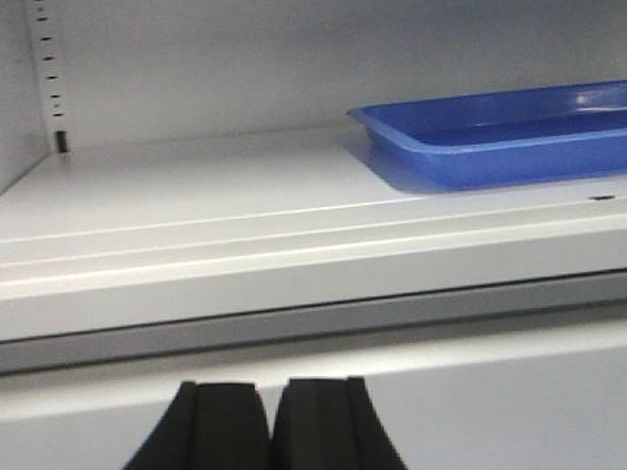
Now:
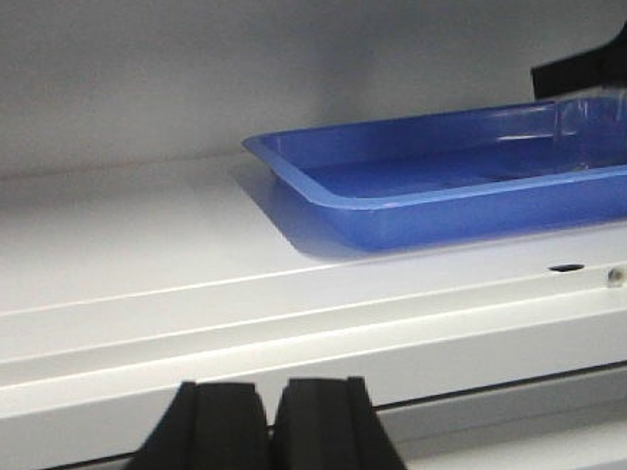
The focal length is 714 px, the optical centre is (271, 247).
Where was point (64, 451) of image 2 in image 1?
[232, 302]
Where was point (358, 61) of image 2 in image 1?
[449, 45]
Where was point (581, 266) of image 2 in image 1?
[613, 197]
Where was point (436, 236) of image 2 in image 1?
[502, 177]
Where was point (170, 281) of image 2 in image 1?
[296, 205]
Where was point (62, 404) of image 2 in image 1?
[232, 269]
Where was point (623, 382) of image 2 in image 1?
out of view
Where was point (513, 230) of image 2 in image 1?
[565, 175]
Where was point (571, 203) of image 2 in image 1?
[613, 153]
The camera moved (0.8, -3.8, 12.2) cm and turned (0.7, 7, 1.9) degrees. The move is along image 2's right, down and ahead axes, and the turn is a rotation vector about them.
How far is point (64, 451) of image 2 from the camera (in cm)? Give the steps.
In image 1: (232, 302)
Lens distortion: small
With the camera's turn undone = (232, 302) rotated by (-0.7, -7, -1.9) degrees = (145, 314)
Parallax in y = 314 - 451 = -137 px
Pixels from centre = 314 - 247 = 67 px
Depth = (focal length * move down - pixels from centre * move ahead) / parallax = (714 * (-3.8) - 67 * 12.2) / (-137) = (-2713.2 - 817.4) / (-137) = -3530.6 / (-137) = 25.8 cm
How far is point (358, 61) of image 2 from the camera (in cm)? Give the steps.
In image 1: (449, 45)
Lens distortion: small
With the camera's turn undone = (449, 45) rotated by (-0.7, -7, -1.9) degrees = (352, 54)
Parallax in y = 54 - 61 = -7 px, too small to triangulate
Estimated depth ~ 69.6 cm
